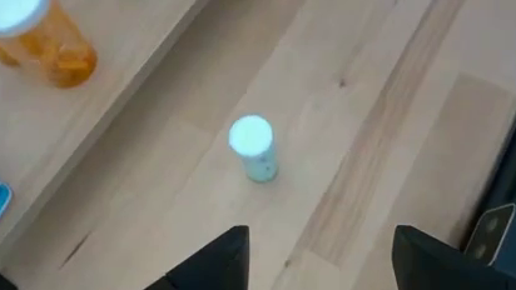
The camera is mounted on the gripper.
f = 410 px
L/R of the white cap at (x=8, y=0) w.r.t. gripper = left
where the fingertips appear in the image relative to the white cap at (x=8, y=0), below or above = below
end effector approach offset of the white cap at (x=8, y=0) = 145 millimeters
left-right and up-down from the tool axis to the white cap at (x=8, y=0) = left 163 millimeters, up 72 millimeters
